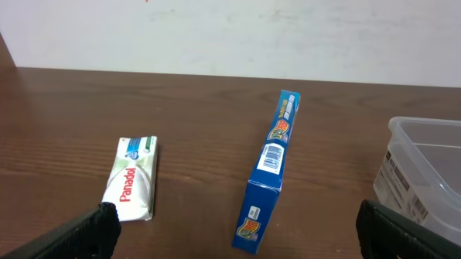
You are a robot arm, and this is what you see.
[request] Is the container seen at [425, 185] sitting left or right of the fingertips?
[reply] Right.
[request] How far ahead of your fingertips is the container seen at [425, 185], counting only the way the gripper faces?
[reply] 10.5 centimeters.
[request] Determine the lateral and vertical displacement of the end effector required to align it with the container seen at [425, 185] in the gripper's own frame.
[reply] 17.3 centimeters right; 7.4 centimeters down.
